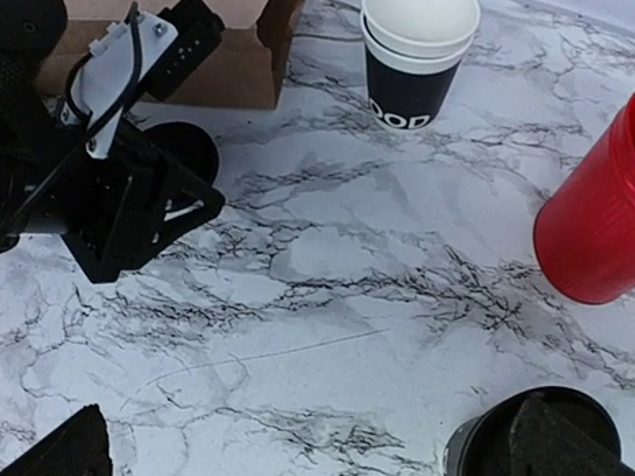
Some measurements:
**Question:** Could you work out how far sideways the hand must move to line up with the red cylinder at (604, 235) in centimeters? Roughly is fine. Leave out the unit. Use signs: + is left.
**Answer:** -19

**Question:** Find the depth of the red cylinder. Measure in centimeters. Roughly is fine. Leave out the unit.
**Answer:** 26

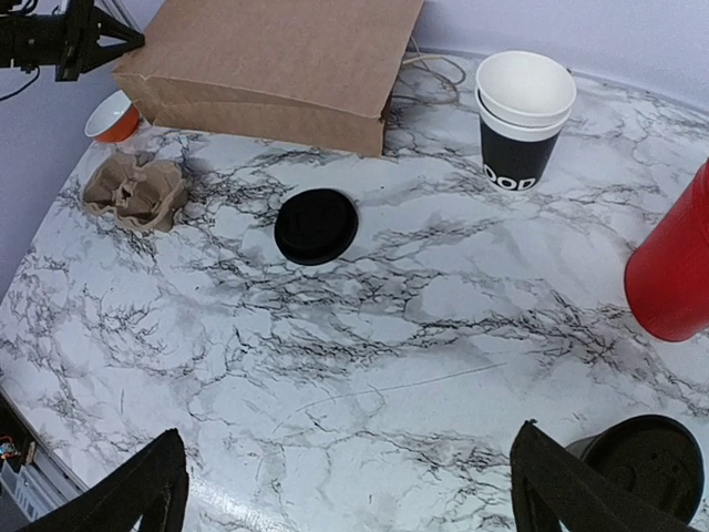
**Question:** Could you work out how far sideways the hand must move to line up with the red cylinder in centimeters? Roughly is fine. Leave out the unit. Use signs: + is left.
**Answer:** -25

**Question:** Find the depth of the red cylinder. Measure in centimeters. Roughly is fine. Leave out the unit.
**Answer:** 22

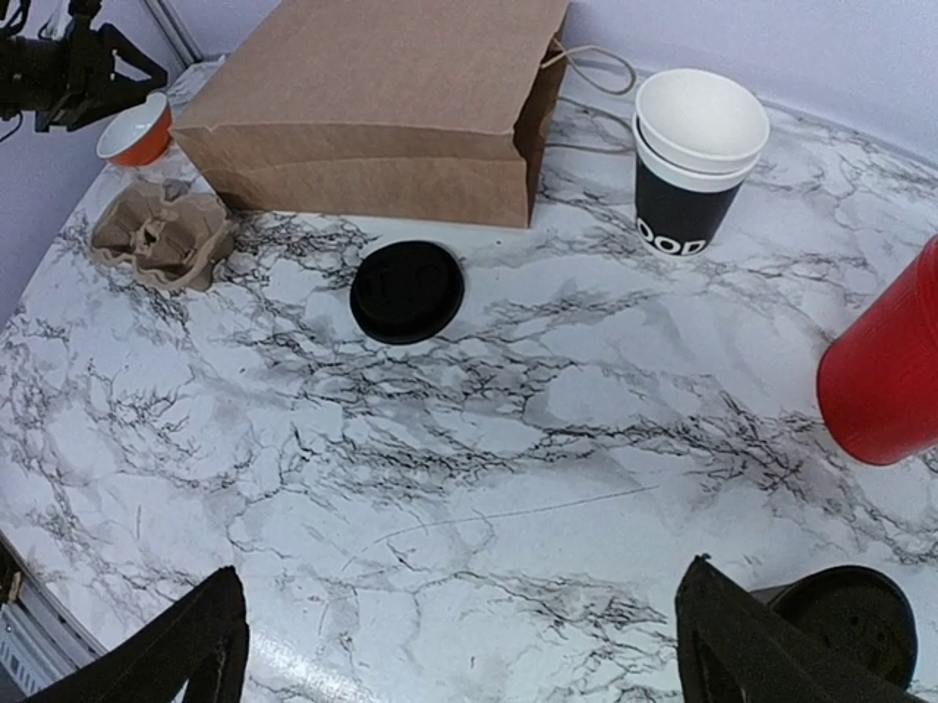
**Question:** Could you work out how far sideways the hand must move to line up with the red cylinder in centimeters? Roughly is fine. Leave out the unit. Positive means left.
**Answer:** -25

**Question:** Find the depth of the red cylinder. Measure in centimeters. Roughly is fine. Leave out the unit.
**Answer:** 23

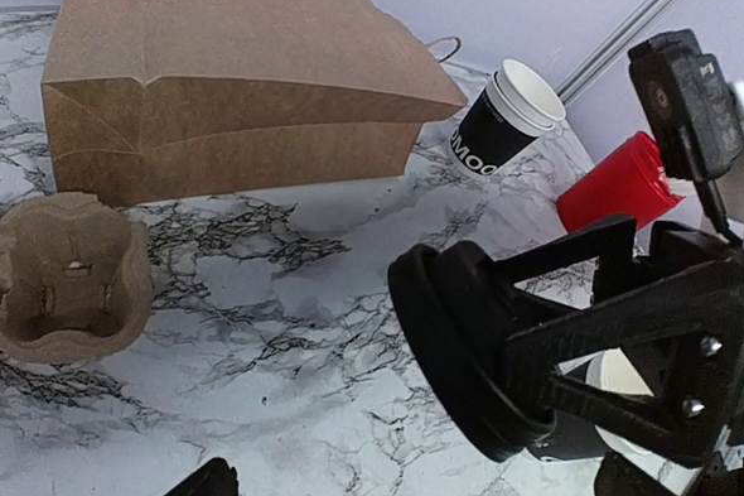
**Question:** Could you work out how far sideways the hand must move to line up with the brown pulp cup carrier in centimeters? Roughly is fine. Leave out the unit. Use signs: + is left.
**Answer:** +21

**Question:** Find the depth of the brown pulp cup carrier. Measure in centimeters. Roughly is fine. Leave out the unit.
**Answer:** 21

